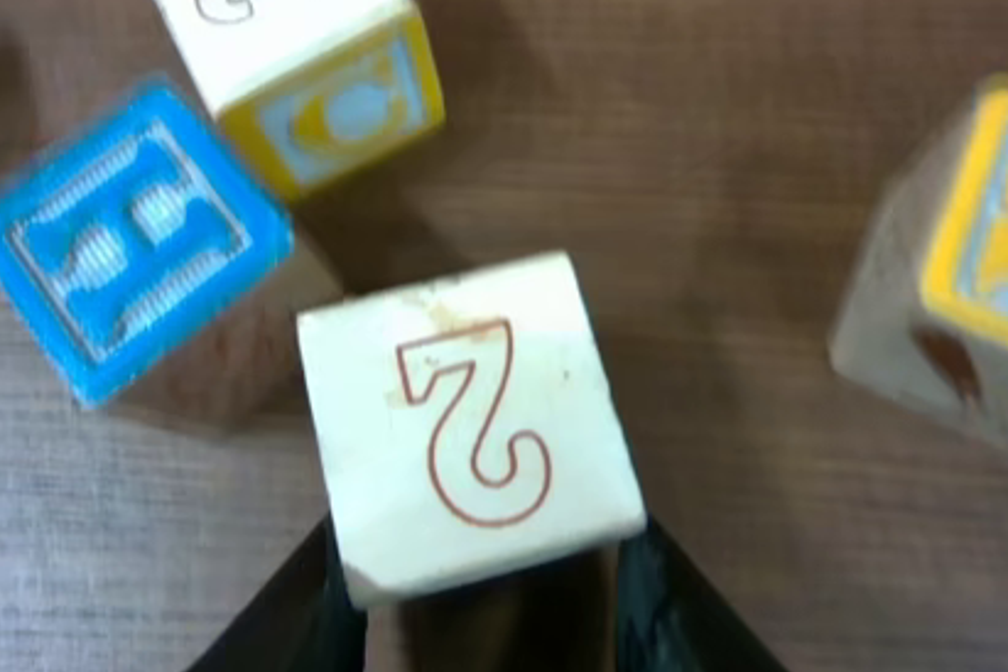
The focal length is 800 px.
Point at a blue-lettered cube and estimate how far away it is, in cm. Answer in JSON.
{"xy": [153, 263], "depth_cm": 9.2}
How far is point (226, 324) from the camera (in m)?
0.09
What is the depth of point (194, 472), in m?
0.11
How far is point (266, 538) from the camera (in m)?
0.11
